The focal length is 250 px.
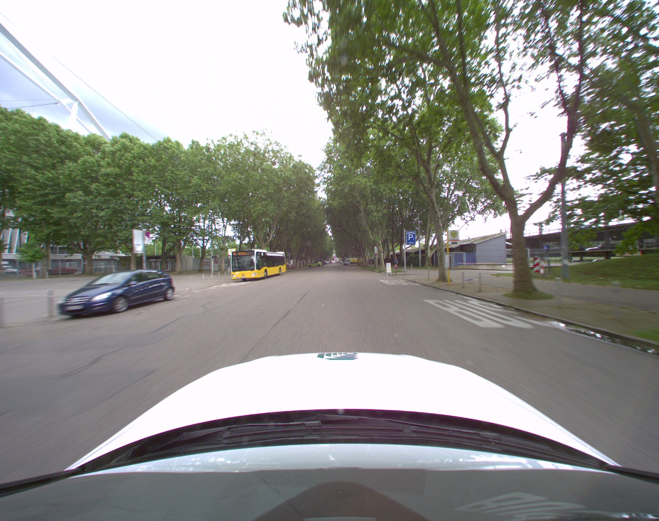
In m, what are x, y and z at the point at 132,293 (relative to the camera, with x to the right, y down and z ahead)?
(-7.95, 1.32, 9.71)

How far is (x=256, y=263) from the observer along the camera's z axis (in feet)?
76.8

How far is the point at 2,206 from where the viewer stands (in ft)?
131

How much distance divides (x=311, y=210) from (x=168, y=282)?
108 ft

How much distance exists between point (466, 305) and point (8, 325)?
15.3 m

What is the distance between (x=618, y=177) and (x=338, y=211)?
31949 millimetres

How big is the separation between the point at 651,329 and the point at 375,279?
15834mm

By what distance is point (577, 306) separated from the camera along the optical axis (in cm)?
760

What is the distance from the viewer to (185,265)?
5259 cm

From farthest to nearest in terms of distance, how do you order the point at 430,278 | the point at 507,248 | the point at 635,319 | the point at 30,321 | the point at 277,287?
the point at 507,248 > the point at 430,278 > the point at 277,287 > the point at 30,321 > the point at 635,319

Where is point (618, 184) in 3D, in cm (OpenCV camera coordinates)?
(2207, -573, 1911)

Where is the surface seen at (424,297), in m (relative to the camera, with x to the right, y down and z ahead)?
(3.79, 1.59, 10.36)

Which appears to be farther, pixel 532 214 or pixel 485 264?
pixel 485 264

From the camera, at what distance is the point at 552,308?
298 inches

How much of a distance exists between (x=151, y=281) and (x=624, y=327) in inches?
612

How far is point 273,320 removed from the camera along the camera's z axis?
254 inches

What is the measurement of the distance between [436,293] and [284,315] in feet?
25.9

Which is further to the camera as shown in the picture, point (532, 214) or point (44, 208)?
point (44, 208)

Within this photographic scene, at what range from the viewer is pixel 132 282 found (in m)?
9.82

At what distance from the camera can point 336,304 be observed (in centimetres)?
854

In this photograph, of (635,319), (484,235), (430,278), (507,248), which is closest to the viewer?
(635,319)

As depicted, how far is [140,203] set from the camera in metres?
32.9

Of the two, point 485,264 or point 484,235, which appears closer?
point 485,264
